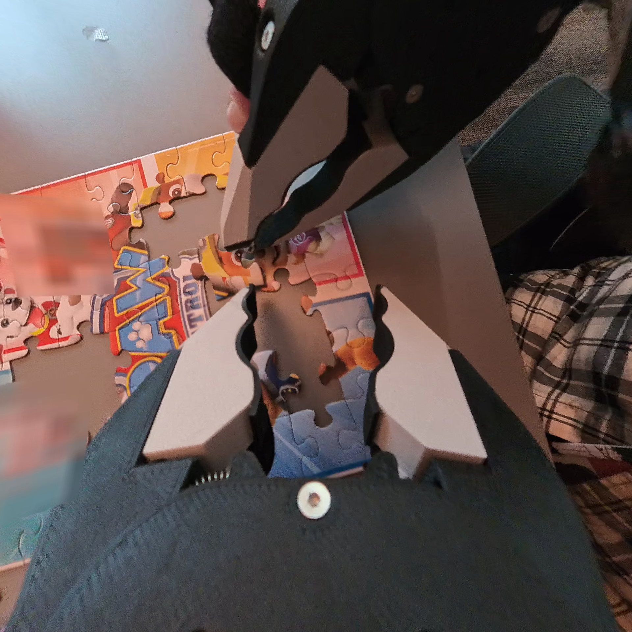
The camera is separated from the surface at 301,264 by 6.7 inches.
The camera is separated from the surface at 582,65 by 38.1 inches.
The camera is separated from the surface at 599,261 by 11.5 inches.
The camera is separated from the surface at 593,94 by 10.7 inches.
